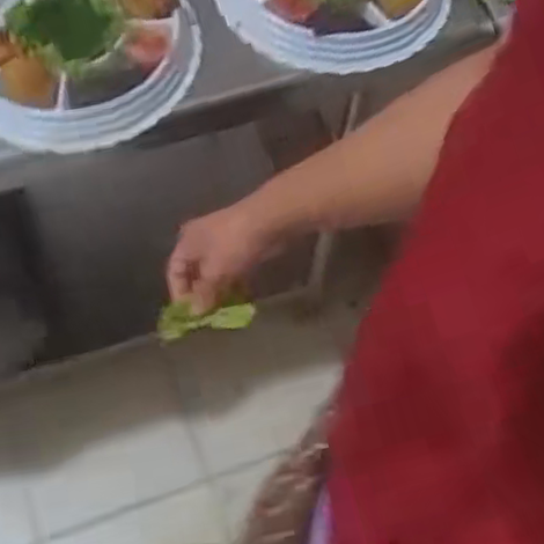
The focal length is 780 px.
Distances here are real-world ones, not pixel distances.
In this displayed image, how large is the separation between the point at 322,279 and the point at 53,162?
0.759 meters

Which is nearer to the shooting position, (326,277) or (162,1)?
(162,1)

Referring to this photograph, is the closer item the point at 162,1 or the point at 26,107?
the point at 26,107

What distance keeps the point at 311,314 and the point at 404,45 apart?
2.361 ft

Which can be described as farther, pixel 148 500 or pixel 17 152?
pixel 148 500

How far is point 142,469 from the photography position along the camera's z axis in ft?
4.408

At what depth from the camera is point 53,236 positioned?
3.432ft

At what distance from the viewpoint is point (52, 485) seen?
1313mm

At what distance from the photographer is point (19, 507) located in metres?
1.292

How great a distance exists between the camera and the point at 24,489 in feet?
4.273

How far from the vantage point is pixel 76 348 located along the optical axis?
3.952 feet

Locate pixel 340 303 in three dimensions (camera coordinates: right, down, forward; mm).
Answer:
(122, 56, 1408)

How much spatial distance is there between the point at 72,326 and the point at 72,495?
33.0 cm

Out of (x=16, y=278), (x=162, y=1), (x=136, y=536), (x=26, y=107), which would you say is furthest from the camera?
(x=136, y=536)

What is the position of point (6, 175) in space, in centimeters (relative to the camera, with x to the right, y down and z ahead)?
(-23.7, -8.6, 67.3)

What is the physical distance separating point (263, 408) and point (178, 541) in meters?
0.266

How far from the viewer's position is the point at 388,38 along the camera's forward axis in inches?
28.80

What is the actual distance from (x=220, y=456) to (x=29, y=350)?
1.313 feet

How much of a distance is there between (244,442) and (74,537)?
0.327 meters

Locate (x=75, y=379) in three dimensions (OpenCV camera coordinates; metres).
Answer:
(-0.317, 0.172, 1.242)

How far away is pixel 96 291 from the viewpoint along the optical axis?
1147mm

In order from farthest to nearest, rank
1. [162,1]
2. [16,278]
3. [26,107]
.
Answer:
[16,278] → [162,1] → [26,107]

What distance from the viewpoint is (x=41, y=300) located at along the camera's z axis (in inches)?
43.84
